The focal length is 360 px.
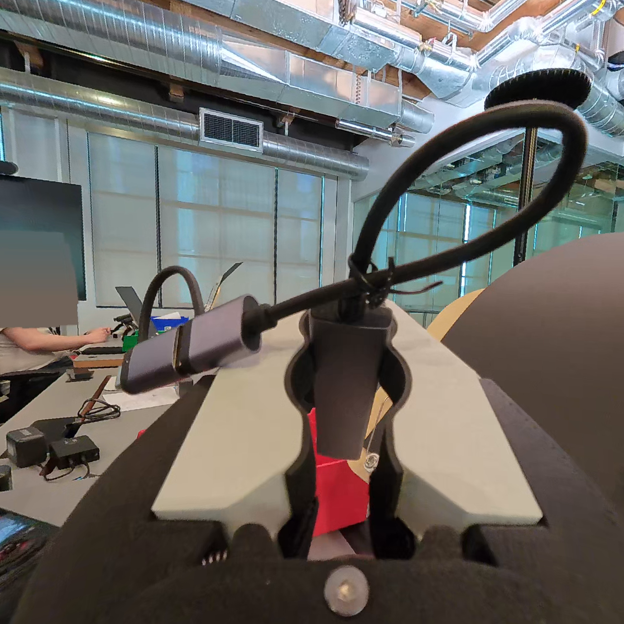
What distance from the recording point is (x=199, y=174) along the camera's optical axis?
517.0 centimetres

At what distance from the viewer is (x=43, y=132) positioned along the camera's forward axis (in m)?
4.336

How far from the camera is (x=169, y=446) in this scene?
0.076 metres

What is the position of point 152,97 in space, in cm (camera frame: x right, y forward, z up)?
(-177.0, 455.6, 239.4)

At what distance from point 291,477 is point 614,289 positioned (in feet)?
1.090

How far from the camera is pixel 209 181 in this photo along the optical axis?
522.4cm

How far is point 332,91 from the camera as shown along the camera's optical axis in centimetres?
341.4

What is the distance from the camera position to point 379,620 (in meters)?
0.043

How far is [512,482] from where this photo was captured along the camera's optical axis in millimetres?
63

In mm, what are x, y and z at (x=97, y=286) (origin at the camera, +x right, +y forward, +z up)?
(-2599, 4808, 264)

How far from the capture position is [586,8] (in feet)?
7.475

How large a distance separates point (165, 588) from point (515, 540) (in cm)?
5.3

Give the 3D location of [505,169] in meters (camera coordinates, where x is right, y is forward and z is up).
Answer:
(2.618, 4.828, 1.876)

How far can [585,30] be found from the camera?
2734 mm

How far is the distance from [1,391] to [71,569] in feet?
8.197
